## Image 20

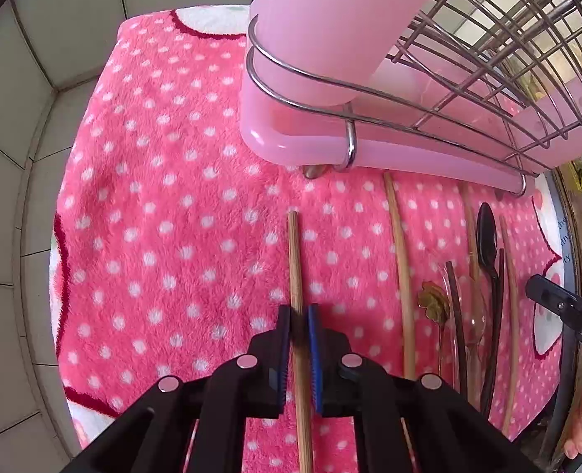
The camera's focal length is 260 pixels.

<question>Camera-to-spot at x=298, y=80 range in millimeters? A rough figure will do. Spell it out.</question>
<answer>ninety-one millimetres</answer>
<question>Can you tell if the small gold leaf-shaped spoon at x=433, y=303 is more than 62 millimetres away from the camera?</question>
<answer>yes</answer>
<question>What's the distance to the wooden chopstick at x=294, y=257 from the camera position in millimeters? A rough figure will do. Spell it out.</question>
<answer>one hundred twenty-seven millimetres</answer>
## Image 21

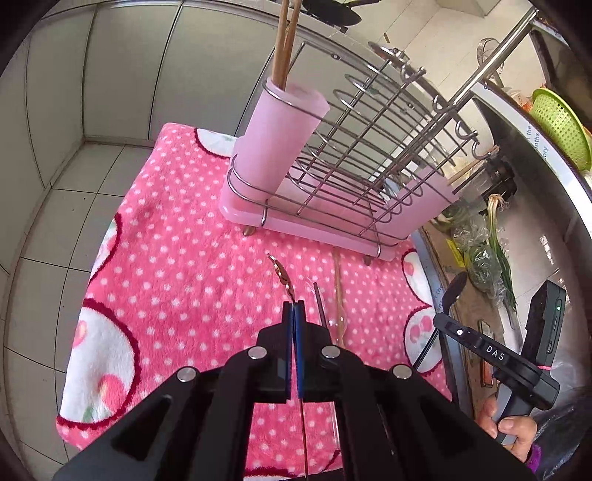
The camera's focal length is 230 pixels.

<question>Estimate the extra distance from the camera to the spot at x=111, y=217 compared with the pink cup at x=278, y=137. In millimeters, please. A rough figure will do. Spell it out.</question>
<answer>four hundred thirty-four millimetres</answer>
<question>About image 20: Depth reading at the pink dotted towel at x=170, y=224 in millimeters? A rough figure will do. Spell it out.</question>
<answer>one hundred eighteen millimetres</answer>
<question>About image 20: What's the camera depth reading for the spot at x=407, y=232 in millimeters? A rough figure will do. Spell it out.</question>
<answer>one hundred forty-eight millimetres</answer>
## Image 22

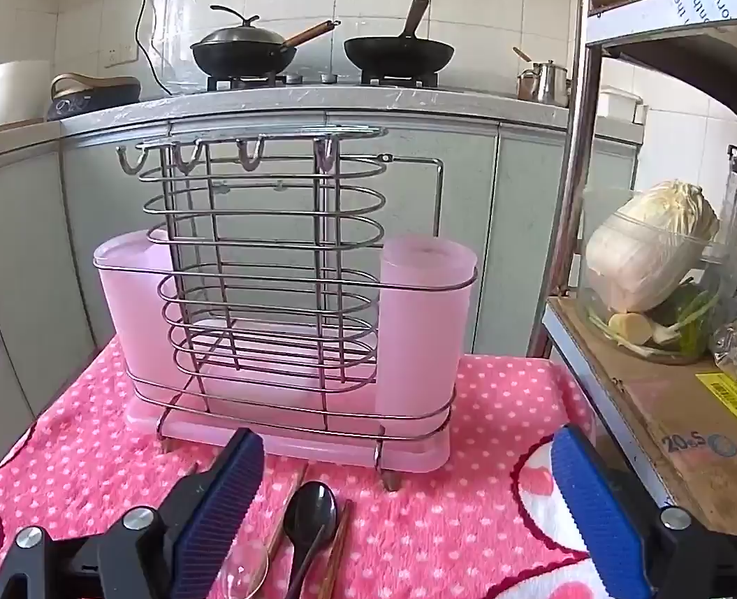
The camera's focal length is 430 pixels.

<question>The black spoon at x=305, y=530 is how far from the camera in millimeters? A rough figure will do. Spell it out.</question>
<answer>two hundred fifty-one millimetres</answer>
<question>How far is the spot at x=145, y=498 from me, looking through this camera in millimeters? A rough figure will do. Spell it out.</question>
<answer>two hundred seventy millimetres</answer>
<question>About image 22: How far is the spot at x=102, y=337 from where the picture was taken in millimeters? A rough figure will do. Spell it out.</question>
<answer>one thousand one hundred eighty-nine millimetres</answer>
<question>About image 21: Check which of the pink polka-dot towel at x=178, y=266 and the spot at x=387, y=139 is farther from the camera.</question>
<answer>the spot at x=387, y=139</answer>
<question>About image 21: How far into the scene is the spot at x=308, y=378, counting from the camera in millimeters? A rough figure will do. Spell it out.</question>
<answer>seventy-one millimetres</answer>
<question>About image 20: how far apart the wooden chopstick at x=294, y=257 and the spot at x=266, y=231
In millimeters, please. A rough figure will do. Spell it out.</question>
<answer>nineteen millimetres</answer>
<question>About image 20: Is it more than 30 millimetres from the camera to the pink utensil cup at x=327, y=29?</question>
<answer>yes</answer>
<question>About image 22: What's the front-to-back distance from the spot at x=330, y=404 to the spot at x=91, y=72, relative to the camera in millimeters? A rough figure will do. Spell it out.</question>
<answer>nine hundred ninety-four millimetres</answer>
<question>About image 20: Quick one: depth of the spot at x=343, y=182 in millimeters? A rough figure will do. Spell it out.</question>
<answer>one hundred forty-four millimetres</answer>
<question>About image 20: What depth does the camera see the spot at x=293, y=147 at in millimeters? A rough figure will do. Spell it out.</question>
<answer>one hundred ten millimetres</answer>
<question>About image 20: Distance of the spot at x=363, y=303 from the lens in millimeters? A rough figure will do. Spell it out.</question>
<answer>one hundred thirty-one millimetres</answer>
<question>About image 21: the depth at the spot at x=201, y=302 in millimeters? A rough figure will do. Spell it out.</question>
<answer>one hundred ninety-nine millimetres</answer>
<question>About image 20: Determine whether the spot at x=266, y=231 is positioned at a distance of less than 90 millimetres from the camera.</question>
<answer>no</answer>
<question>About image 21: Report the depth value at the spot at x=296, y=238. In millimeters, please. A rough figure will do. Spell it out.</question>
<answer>three hundred millimetres</answer>
